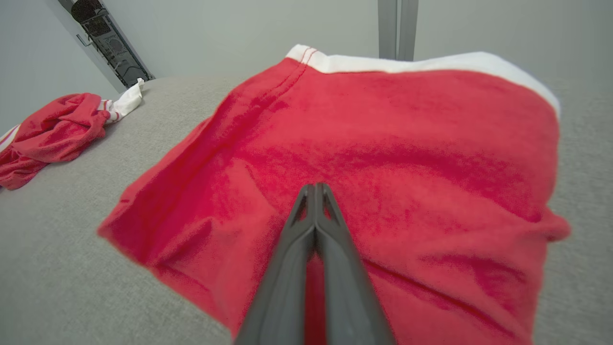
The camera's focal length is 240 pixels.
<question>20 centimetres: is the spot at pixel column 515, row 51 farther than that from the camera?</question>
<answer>yep</answer>
